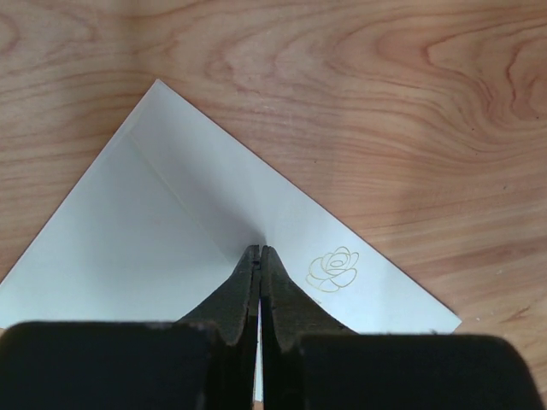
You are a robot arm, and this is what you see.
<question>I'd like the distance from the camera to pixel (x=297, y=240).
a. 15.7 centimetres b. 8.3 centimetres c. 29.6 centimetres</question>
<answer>a</answer>
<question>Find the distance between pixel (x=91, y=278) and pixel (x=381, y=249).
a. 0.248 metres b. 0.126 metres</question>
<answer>b</answer>
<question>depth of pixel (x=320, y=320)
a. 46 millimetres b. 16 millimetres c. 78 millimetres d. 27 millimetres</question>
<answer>c</answer>
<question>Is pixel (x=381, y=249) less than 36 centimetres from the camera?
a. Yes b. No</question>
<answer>a</answer>
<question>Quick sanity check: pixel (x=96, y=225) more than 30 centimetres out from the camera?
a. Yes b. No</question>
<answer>b</answer>
